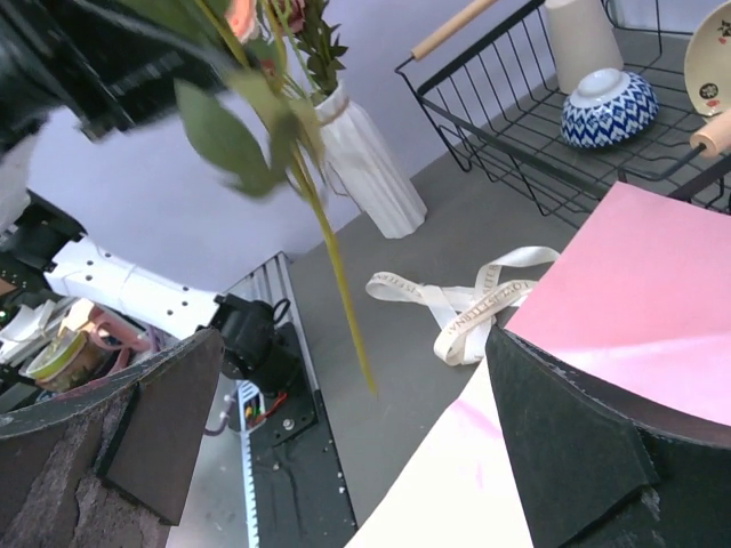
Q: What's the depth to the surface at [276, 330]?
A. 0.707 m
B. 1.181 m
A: A. 0.707 m
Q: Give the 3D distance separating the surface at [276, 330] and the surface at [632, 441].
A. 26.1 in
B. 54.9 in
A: A. 26.1 in
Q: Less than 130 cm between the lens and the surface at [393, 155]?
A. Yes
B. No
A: A. Yes
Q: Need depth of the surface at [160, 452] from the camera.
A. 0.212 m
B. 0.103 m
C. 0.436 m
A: B. 0.103 m
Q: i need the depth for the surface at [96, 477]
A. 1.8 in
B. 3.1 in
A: B. 3.1 in
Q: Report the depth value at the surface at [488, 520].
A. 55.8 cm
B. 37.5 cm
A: B. 37.5 cm
